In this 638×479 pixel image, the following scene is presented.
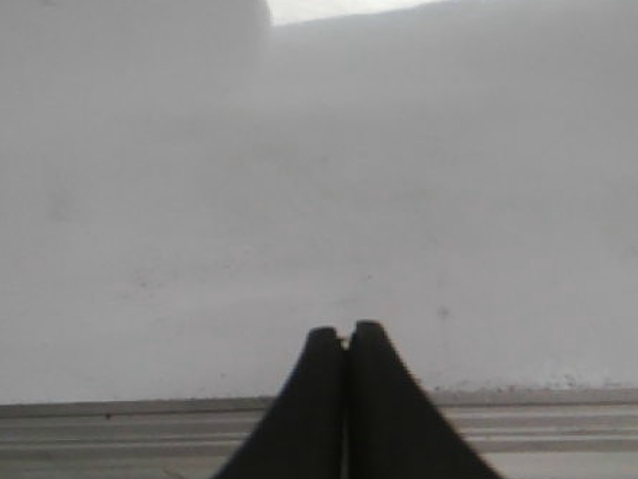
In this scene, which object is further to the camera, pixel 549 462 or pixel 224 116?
pixel 224 116

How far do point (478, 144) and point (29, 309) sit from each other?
0.123m

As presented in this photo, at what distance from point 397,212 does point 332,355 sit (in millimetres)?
83

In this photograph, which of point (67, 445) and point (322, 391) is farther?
point (67, 445)

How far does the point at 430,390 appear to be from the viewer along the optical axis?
0.559 feet

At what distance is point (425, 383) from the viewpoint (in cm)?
17.1

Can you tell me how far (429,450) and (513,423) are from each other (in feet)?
0.310

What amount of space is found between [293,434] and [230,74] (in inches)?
5.07

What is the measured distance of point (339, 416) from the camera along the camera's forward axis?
0.090 metres

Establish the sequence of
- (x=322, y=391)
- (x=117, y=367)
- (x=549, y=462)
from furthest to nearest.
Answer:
(x=117, y=367) > (x=549, y=462) > (x=322, y=391)

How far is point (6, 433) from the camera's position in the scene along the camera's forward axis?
0.593ft

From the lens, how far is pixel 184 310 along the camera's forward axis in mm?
184

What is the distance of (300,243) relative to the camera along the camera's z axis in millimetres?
183

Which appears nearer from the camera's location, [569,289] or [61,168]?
[569,289]

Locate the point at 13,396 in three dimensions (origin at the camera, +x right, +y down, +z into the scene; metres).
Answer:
(-0.076, 0.038, 0.184)

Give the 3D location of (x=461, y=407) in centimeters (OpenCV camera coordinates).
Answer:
(3.3, 3.9, 16.8)

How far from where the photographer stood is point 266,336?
0.590 feet

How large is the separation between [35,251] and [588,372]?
0.143 metres

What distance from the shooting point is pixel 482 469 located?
0.074 m

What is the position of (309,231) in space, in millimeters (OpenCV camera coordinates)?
(-2, -2, 183)

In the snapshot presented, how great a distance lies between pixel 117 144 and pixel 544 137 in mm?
114

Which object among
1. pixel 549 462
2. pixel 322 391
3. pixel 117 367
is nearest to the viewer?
pixel 322 391

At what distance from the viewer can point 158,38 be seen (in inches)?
7.72
